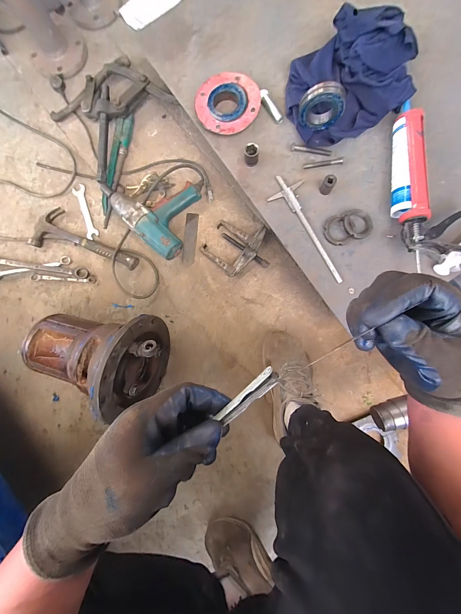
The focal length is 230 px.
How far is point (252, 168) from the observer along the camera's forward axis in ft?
1.896

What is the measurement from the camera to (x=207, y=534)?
0.599 metres

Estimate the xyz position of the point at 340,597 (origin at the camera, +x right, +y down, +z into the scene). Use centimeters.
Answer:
(6.7, 17.7, 14.2)

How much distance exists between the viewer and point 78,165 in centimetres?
71.0

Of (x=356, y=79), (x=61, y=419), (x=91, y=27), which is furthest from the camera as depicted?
(x=91, y=27)

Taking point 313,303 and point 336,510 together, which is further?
point 313,303

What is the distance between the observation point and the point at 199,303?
667mm

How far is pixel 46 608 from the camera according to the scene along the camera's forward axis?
0.177m

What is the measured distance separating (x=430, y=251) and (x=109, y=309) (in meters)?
0.801

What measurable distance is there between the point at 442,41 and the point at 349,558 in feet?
3.244

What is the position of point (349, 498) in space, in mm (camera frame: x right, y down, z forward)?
(93, 150, 183)

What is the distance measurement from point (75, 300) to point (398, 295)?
0.765 metres

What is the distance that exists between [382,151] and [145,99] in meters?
0.697

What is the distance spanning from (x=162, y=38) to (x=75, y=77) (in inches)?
12.49

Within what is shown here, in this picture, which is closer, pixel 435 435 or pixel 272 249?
pixel 435 435

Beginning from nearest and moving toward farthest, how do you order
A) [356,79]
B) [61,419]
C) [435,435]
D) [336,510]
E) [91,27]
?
1. [336,510]
2. [435,435]
3. [356,79]
4. [61,419]
5. [91,27]

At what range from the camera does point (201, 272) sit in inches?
26.45

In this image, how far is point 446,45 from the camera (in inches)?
21.83

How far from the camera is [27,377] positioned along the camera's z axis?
2.172 feet

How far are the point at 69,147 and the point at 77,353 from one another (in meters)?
0.657

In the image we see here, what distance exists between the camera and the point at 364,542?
6.10 inches

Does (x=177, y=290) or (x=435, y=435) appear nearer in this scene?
(x=435, y=435)

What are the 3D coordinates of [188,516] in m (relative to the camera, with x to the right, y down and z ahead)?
(-0.112, 0.562, 0.626)
